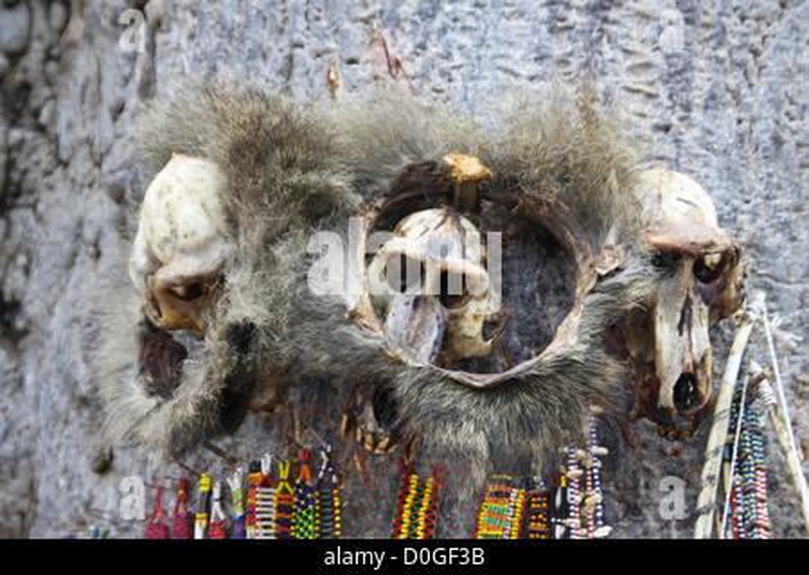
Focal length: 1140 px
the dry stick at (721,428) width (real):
1.1 cm
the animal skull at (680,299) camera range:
72.9 cm
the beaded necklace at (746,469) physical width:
2.5 cm
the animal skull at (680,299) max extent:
16.7 cm
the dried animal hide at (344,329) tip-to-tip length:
35.8 cm
